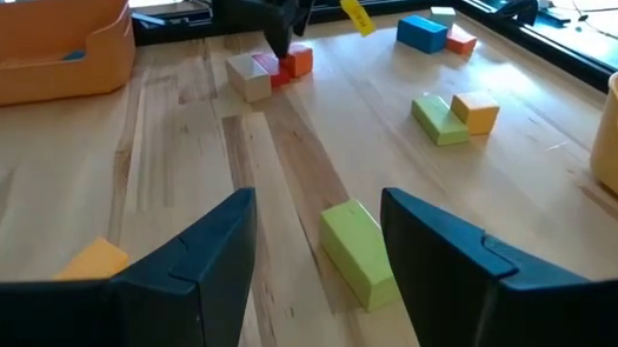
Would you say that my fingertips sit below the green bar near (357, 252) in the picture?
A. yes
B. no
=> B.
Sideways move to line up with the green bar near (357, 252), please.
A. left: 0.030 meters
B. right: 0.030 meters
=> B.
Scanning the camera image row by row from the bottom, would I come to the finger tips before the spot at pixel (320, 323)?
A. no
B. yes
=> A.
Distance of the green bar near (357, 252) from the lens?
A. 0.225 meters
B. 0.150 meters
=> A.
